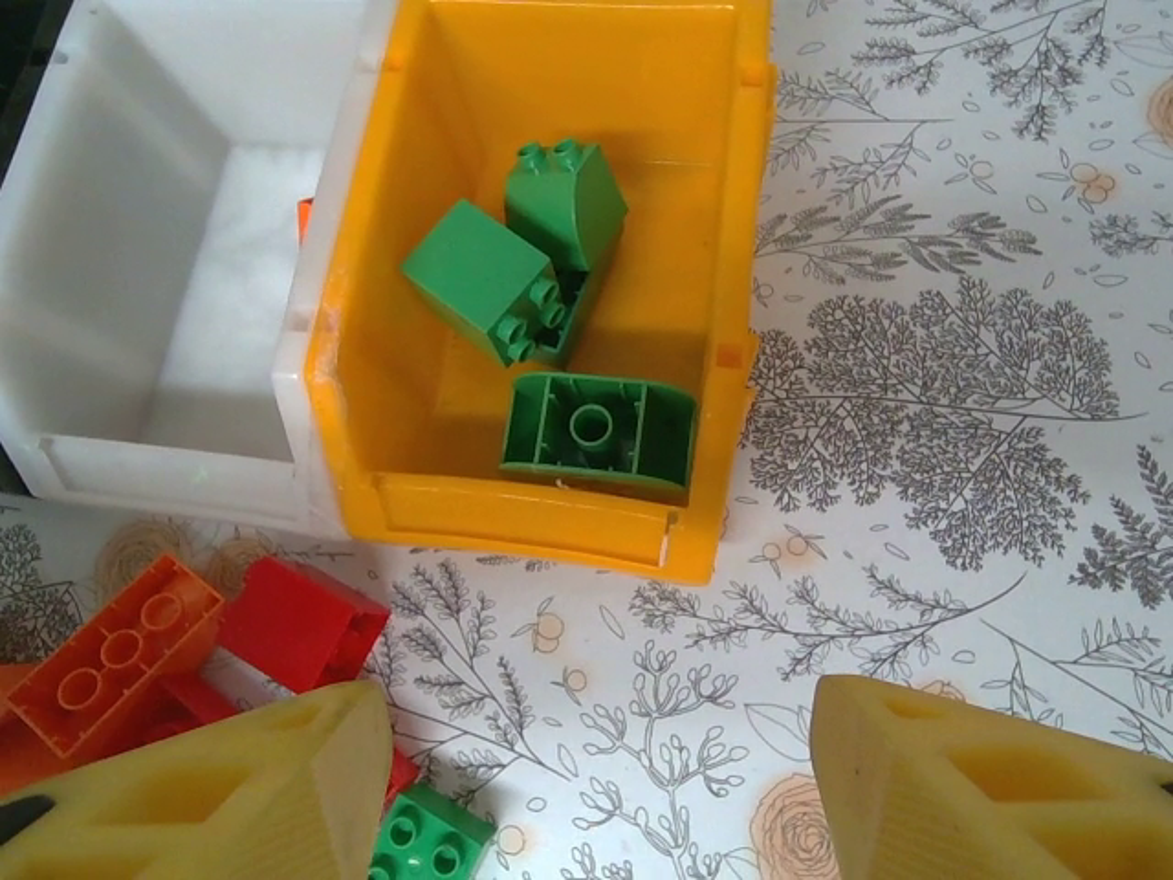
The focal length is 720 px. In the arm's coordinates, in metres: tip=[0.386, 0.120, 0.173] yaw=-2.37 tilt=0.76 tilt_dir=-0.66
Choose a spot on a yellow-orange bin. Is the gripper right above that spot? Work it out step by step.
Yellow-orange bin: pixel (666, 81)
Where the gripper would land: (655, 684)
Offset right in the image ≈ 0.014 m
Offset up in the image ≈ 0.197 m
Image right, in the arm's axes = (cos(yaw), sin(yaw)) = (cos(-2.37), sin(-2.37)) = (-0.717, -0.697)
Image up, in the arm's axes = (-sin(yaw), cos(yaw)) = (0.697, -0.717)
Move = offset right × image right + offset up × image up = 0.014 × (-0.717, -0.697) + 0.197 × (0.697, -0.717) = (0.127, -0.151) m
New position = tip + move = (0.386, 0.120) + (0.127, -0.151) = (0.513, -0.031) m
Length of the move = √(0.127² + (-0.151)²) = 0.197 m
Lined up (within 0.02 m)? 0.197 ≥ 0.02, so no
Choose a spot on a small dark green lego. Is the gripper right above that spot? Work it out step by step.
Small dark green lego: pixel (563, 200)
Where the gripper would land: (655, 684)
Offset right in the image ≈ -0.021 m
Offset up in the image ≈ 0.152 m
Image right, in the arm's axes = (cos(yaw), sin(yaw)) = (cos(-2.37), sin(-2.37)) = (-0.717, -0.697)
Image up, in the arm's axes = (-sin(yaw), cos(yaw)) = (0.697, -0.717)
Move = offset right × image right + offset up × image up = -0.021 × (-0.717, -0.697) + 0.152 × (0.697, -0.717) = (0.121, -0.094) m
New position = tip + move = (0.386, 0.120) + (0.121, -0.094) = (0.507, 0.026) m
Length of the move = √(0.121² + (-0.094)²) = 0.153 m
Lined up (within 0.02 m)? 0.153 ≥ 0.02, so no
